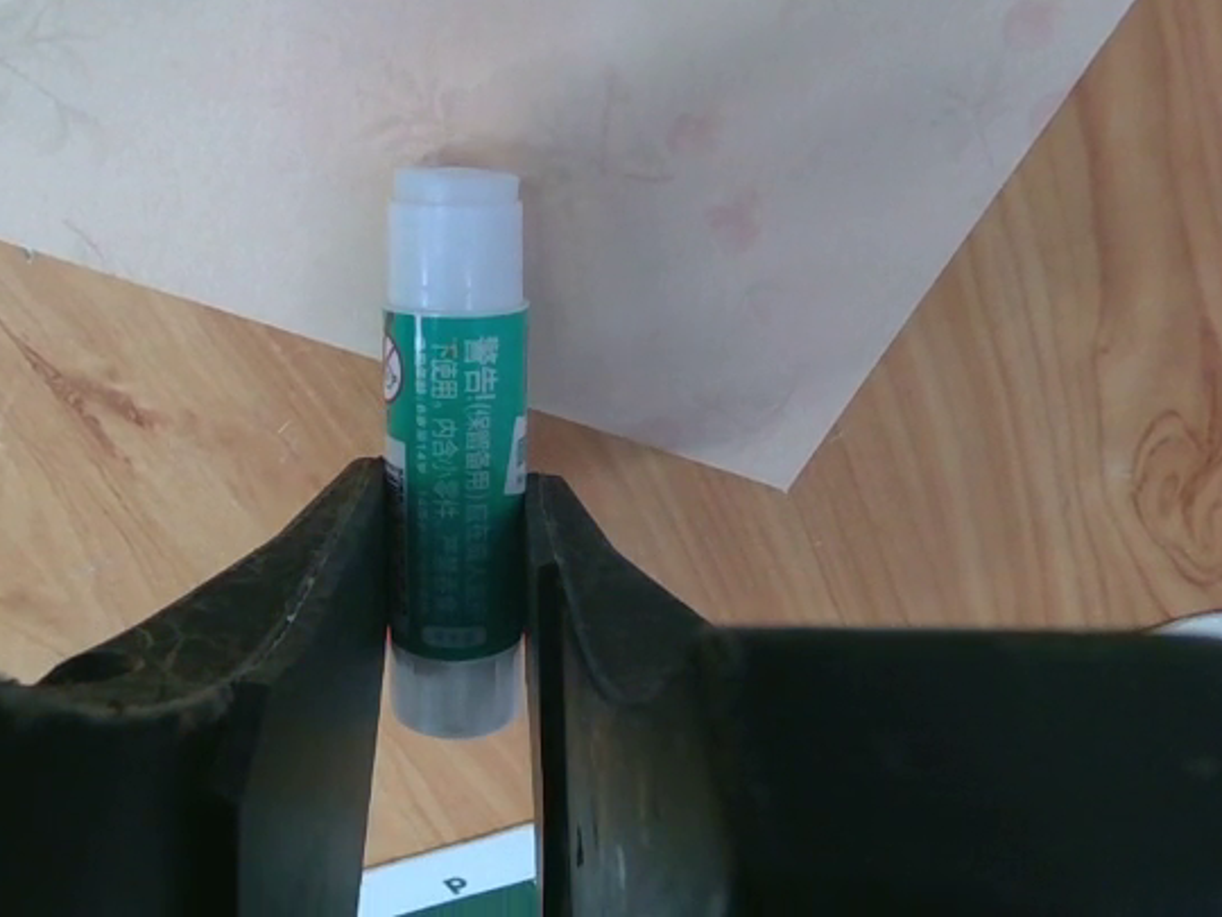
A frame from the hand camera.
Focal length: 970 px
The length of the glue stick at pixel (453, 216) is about 7.8 cm.
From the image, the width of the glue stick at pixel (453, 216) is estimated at 1.8 cm.
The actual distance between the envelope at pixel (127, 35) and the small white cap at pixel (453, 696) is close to 9.8 cm.
